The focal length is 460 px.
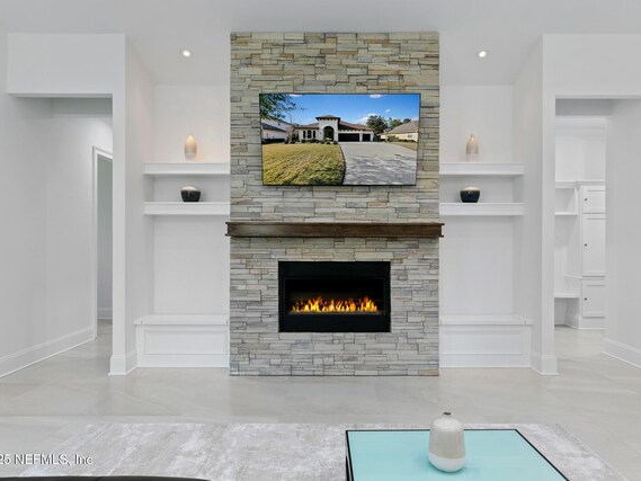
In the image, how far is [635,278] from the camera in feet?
15.4

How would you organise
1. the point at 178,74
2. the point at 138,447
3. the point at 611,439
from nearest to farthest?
the point at 138,447
the point at 611,439
the point at 178,74

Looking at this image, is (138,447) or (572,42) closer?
(138,447)

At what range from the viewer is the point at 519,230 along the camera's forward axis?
4.89 m

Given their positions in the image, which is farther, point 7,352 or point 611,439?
point 7,352

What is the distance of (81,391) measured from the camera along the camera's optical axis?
3886mm

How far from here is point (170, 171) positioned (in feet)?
15.9

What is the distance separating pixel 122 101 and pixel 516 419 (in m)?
4.31

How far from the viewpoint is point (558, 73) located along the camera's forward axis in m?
4.38

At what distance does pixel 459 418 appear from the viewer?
324 cm

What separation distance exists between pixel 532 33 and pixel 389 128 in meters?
1.64

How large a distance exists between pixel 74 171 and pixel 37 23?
5.74 feet

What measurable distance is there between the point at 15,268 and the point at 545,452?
15.5ft

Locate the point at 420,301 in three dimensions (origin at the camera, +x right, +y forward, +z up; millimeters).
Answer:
(968, 4453, -587)

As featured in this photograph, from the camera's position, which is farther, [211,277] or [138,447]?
[211,277]

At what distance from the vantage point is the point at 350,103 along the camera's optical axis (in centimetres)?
433

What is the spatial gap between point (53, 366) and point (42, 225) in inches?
57.8

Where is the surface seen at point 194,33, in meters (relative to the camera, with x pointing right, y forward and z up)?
(-1.20, 4.42, 1.97)

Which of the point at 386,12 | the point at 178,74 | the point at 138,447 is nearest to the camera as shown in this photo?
the point at 138,447

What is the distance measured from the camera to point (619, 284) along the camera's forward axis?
496 cm

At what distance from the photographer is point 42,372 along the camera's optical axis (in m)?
4.46

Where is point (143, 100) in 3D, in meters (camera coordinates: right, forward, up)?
(-1.84, 4.87, 1.45)

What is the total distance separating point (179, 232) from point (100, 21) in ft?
7.02
